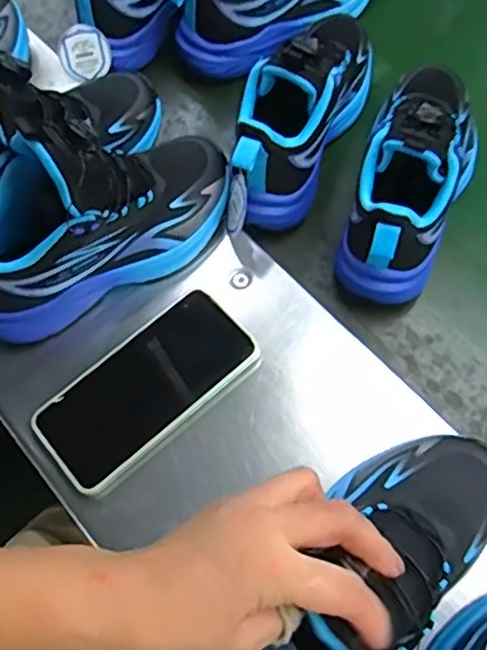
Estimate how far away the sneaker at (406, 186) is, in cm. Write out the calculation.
Edge pixels: (448, 72), (372, 302)
Actual size across the line of sight ≈ 18.9 cm
Size in the image = sqrt((448 - 372)^2 + (302 - 72)^2) = 242 px
Focal length ≈ 640 px
Distance = focal length * actual size / size in the image = 640 * 18.9 / 242 = 50.0 cm
